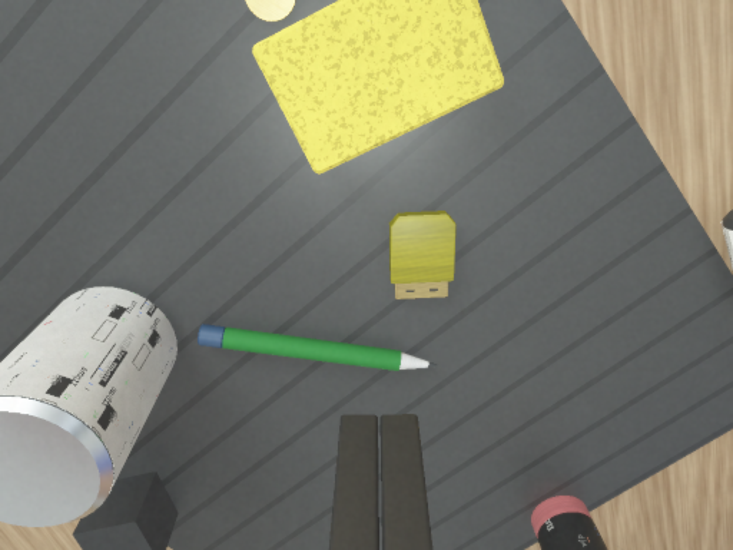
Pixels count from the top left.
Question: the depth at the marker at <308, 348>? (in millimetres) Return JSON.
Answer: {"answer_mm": 324}

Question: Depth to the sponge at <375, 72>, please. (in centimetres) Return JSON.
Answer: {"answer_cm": 24.3}

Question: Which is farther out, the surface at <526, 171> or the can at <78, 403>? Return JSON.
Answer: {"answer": "surface at <526, 171>"}

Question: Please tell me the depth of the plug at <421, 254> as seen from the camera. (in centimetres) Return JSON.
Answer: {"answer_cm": 30.4}

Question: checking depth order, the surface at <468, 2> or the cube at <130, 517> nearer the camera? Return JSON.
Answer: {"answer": "surface at <468, 2>"}

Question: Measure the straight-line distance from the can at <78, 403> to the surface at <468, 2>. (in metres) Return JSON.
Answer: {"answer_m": 0.242}

